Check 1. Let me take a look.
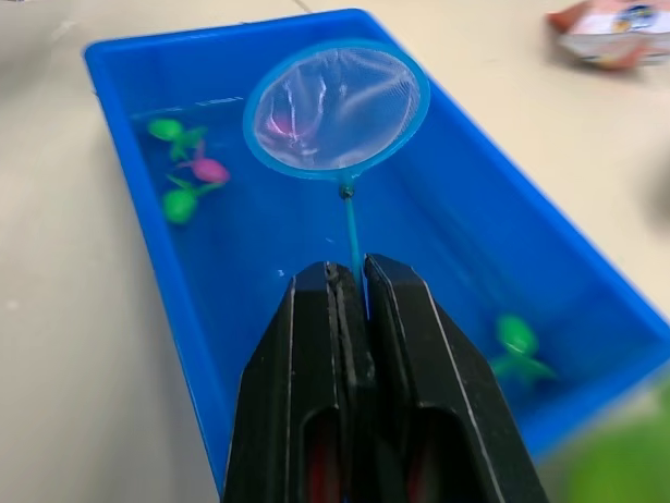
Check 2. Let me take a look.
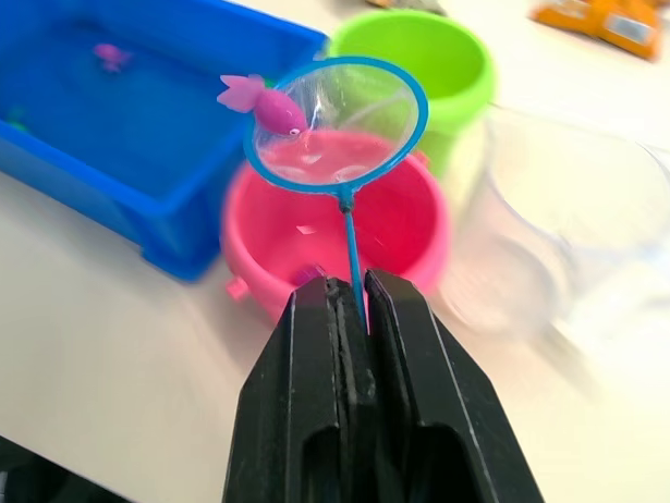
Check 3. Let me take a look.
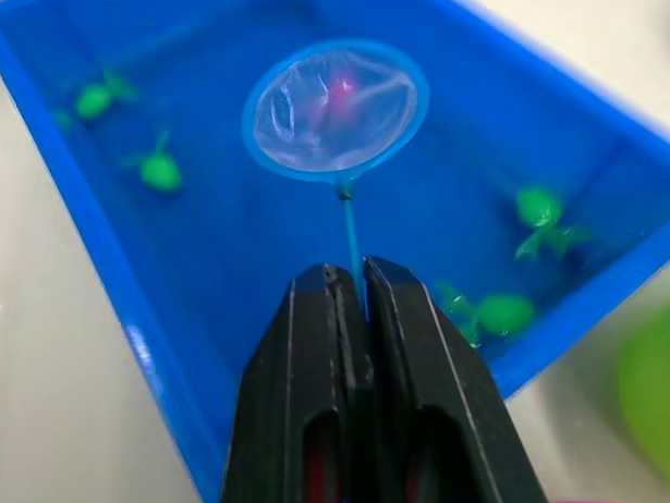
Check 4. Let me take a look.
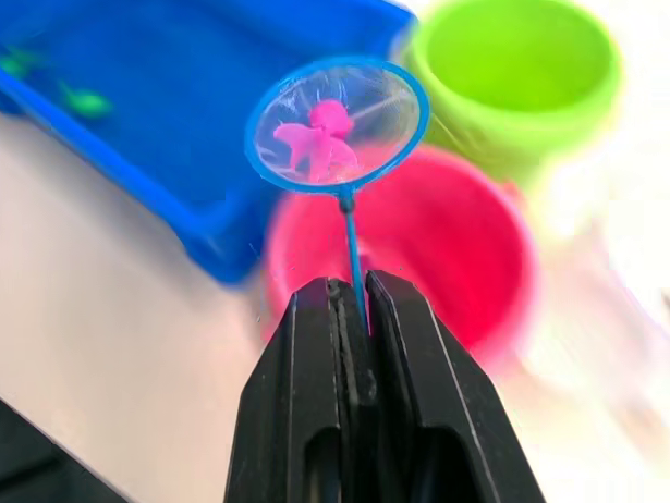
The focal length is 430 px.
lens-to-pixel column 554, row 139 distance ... 21 cm
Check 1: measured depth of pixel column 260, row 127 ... 18 cm
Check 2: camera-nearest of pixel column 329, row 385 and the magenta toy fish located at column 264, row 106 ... pixel column 329, row 385
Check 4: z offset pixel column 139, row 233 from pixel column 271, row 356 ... 22 cm
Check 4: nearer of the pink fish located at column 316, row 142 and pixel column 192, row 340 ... the pink fish located at column 316, row 142
